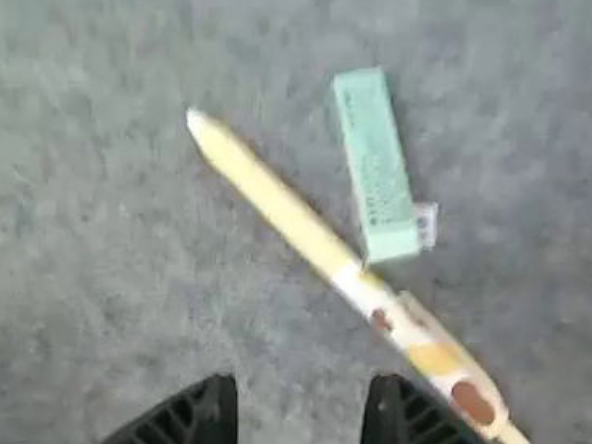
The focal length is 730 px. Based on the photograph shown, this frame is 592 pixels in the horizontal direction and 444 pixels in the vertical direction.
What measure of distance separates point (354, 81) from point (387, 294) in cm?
6.7

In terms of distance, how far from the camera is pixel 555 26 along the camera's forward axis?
25.4 cm

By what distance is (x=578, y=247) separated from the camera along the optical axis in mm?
236

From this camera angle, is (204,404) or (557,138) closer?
(204,404)

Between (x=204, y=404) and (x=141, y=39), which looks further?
(x=141, y=39)

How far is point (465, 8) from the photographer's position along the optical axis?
253 millimetres

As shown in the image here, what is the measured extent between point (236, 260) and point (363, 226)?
4.1 centimetres

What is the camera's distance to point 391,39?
248 millimetres

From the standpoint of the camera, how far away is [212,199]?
0.23 m

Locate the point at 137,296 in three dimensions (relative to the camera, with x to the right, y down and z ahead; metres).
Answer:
(-0.049, 0.023, 0.222)

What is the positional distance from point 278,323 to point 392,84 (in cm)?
8.8

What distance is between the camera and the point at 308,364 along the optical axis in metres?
0.22

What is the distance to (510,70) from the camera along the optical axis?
0.816 feet

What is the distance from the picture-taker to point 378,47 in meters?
0.25

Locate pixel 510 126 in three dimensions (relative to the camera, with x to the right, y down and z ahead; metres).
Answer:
(0.071, -0.031, 0.244)

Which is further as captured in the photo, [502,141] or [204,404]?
[502,141]

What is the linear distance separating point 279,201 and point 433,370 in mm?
70

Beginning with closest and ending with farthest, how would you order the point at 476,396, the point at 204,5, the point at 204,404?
the point at 204,404, the point at 476,396, the point at 204,5

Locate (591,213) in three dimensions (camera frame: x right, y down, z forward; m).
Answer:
(0.097, -0.003, 0.239)

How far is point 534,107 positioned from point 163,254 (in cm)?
13.2

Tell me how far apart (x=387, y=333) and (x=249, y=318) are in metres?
0.04

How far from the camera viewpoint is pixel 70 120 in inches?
9.20

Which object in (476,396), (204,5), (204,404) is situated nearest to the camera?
(204,404)
